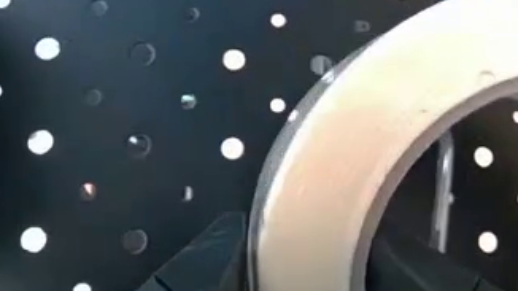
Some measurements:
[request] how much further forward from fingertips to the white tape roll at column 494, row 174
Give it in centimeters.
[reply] Estimated 3.7 centimeters.
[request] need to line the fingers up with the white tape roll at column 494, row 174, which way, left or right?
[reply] It's right for the white tape roll at column 494, row 174.
